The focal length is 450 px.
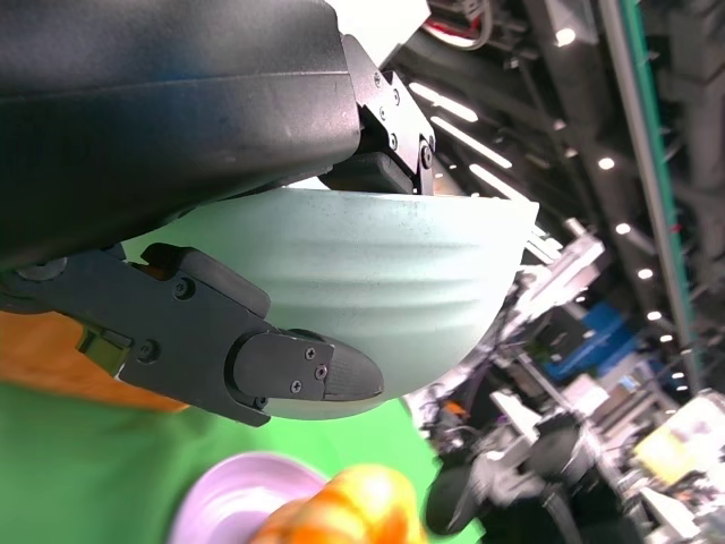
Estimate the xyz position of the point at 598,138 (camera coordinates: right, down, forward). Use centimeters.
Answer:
(252.1, -148.4, 484.1)

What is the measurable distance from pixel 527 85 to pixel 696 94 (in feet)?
6.574

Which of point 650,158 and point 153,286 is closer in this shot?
point 153,286

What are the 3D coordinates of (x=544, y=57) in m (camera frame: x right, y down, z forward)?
(1.818, -2.254, 4.573)

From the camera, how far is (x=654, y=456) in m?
1.332

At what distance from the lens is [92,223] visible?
72 millimetres

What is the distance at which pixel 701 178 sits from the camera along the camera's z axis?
4174 millimetres

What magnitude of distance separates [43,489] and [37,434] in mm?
33

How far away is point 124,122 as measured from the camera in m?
0.069

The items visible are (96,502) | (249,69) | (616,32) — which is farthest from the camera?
(616,32)

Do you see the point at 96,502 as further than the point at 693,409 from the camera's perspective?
No

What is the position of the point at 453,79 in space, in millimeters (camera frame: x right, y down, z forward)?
(1041, -2405, 5481)

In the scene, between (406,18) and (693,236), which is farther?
(693,236)

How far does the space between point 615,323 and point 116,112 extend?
705.2 centimetres

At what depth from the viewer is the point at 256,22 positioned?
85 millimetres

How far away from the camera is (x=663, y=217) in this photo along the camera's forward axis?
4744 mm

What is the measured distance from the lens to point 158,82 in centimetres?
7.2

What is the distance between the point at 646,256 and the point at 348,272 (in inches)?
268.14

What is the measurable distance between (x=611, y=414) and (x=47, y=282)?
6634mm

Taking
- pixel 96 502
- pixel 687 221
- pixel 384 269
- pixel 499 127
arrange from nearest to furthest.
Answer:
pixel 384 269, pixel 96 502, pixel 687 221, pixel 499 127

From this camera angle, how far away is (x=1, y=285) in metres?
0.074

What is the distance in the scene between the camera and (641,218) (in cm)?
543.3

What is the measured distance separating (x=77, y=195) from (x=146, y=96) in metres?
0.019
